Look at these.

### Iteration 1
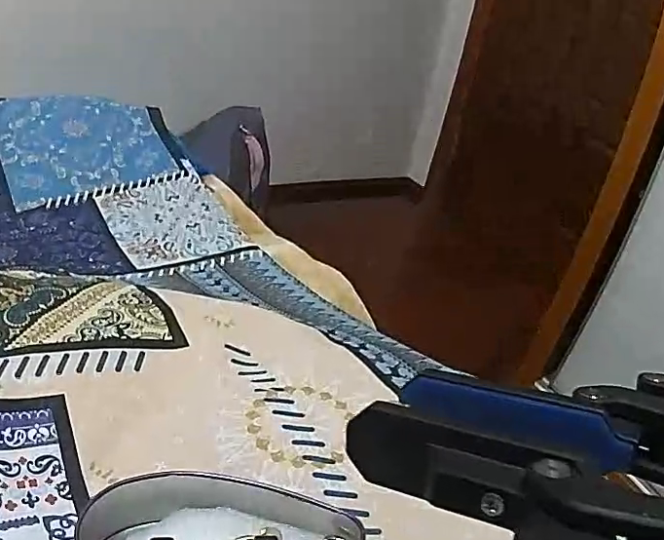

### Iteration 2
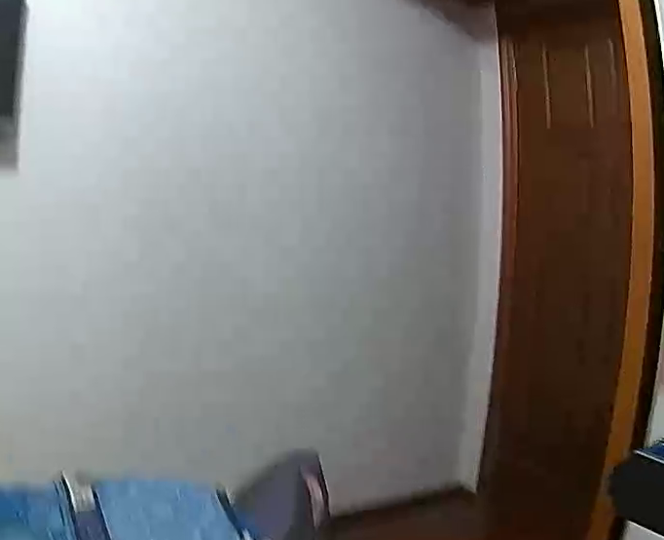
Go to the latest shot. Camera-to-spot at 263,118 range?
~175.4 centimeters
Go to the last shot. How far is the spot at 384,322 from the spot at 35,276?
~115.1 centimeters
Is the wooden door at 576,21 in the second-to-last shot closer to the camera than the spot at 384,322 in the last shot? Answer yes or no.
yes
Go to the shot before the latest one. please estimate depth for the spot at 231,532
~19.6 centimeters
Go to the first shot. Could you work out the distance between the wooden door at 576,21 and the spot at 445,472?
~190.0 centimeters
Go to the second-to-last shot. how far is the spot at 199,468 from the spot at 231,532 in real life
~4.8 centimeters
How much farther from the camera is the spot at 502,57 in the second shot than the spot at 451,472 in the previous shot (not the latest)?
213.3 centimeters
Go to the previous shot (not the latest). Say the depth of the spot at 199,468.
~23.8 centimeters
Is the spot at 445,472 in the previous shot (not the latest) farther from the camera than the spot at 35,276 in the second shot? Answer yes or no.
no
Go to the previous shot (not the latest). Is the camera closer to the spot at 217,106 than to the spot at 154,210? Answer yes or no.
no
